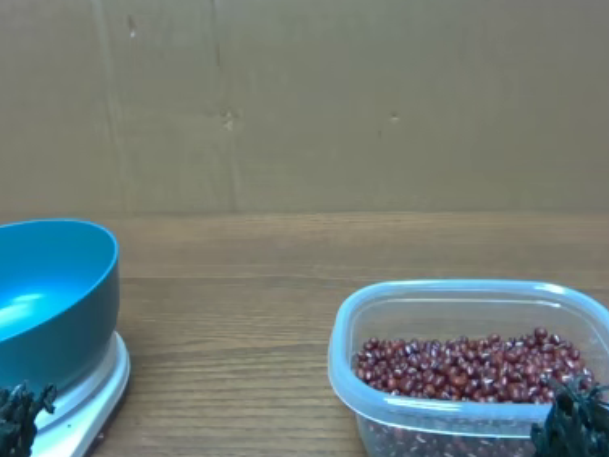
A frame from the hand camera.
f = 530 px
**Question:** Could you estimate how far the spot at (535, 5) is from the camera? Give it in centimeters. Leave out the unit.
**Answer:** 52.2

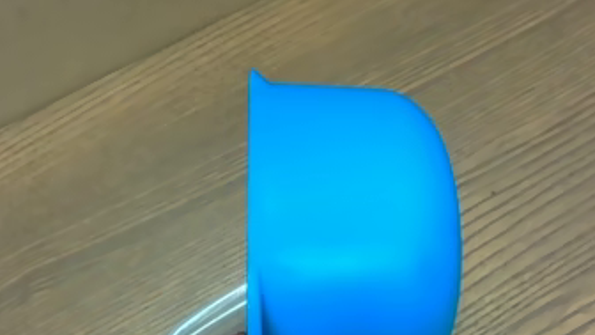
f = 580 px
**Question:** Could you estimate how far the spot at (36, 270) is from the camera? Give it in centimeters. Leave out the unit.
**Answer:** 44.1

